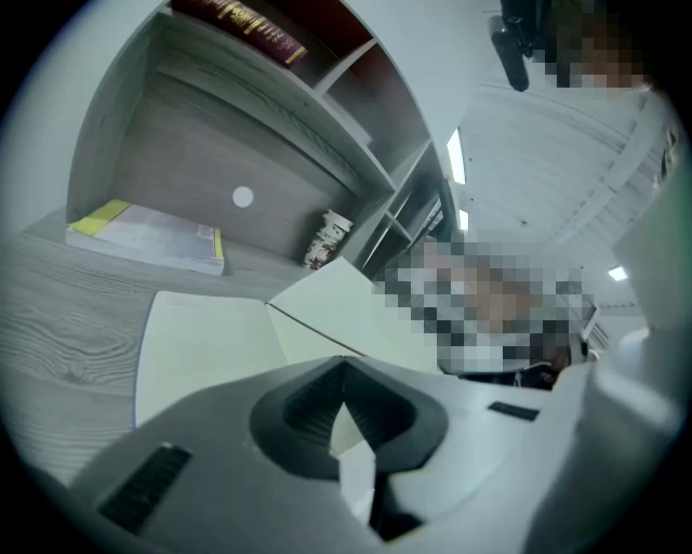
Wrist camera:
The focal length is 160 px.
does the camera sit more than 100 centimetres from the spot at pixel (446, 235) No.
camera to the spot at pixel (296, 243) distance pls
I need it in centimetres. Approx. 48.6 centimetres.
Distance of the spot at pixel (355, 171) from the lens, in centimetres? Approx. 42.7 centimetres.
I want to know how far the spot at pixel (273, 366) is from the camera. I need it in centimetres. Approx. 16.0 centimetres.
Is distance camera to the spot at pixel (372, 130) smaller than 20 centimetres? No.
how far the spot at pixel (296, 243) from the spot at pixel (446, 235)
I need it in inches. Approx. 17.8 inches.
